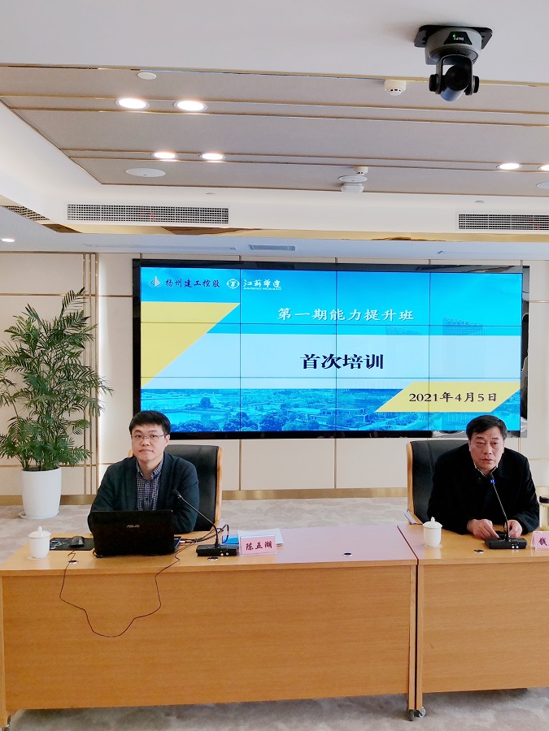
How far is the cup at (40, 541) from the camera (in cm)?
324.5
